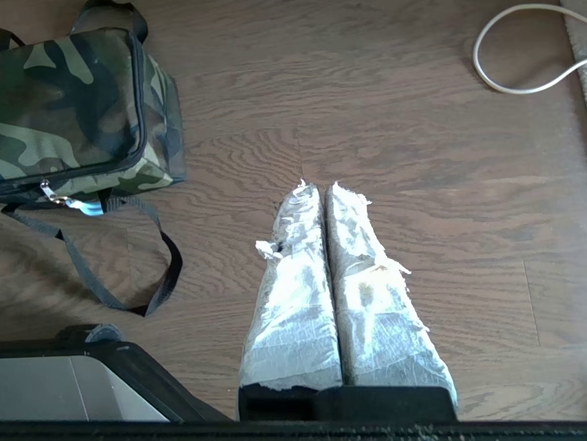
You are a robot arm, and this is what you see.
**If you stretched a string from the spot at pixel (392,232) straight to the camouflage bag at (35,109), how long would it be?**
Approximately 0.533 m.

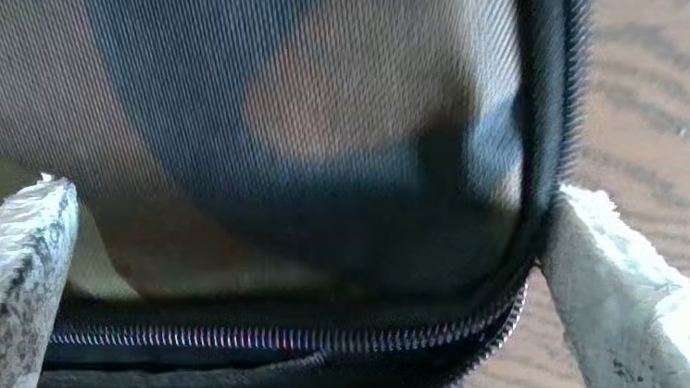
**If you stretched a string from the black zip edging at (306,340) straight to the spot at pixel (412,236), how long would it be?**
Approximately 0.034 m.

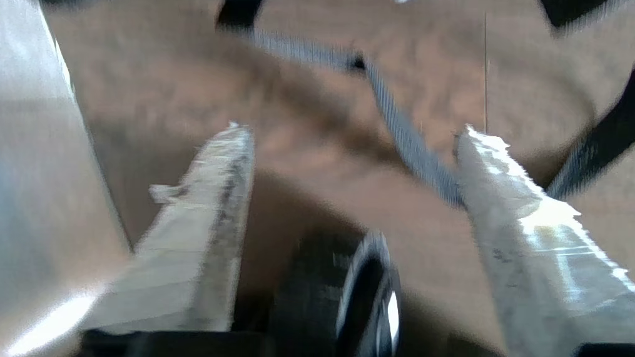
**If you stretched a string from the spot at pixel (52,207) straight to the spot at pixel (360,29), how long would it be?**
Approximately 0.549 m.

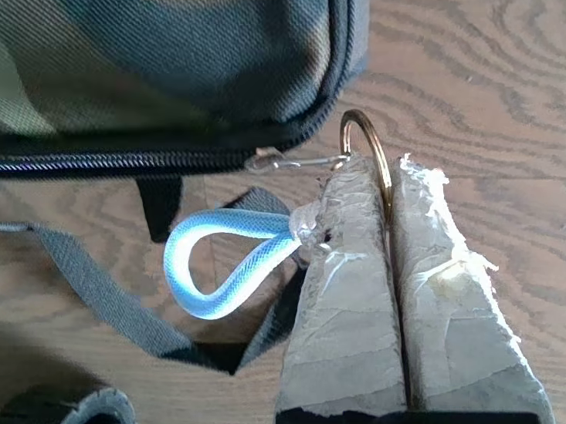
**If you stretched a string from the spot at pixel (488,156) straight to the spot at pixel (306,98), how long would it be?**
Approximately 0.200 m.

